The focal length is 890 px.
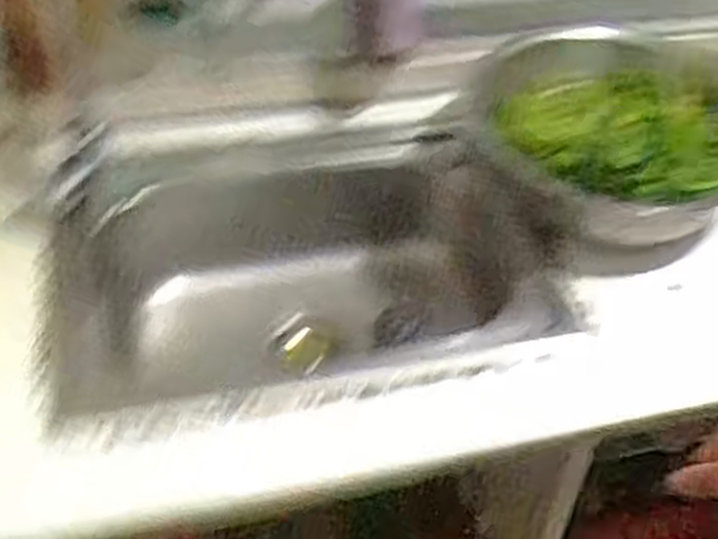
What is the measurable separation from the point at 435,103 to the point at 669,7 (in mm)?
338

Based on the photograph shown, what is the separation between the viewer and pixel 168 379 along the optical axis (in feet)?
3.466

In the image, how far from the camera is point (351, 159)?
1.103 metres

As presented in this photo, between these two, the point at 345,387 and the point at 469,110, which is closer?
the point at 345,387

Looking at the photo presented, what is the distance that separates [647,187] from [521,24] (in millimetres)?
351

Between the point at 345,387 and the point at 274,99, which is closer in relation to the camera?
the point at 345,387

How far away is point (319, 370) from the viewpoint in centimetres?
107.9

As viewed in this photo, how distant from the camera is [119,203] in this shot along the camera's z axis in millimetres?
1070

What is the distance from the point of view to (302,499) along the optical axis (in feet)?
2.637

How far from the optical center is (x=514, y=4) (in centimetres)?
110.6

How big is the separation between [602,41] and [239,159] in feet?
1.558

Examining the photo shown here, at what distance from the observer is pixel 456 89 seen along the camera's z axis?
1.182 meters

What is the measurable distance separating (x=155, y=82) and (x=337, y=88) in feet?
0.731

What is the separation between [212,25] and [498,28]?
36.8 centimetres

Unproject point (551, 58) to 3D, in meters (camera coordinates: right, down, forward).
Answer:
(0.243, -0.265, 1.107)

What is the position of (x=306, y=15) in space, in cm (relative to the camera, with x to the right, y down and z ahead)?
(-6.0, -29.6, 104.7)

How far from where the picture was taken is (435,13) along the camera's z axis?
3.569 feet

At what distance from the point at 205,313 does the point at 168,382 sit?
9.2cm

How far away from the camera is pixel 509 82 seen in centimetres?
113.1

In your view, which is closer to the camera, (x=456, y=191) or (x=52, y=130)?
(x=52, y=130)

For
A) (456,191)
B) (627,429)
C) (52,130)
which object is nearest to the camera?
(627,429)

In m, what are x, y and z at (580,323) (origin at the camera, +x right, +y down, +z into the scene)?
(0.231, 0.056, 0.907)

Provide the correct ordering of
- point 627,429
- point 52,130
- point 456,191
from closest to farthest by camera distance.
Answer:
point 627,429 < point 52,130 < point 456,191
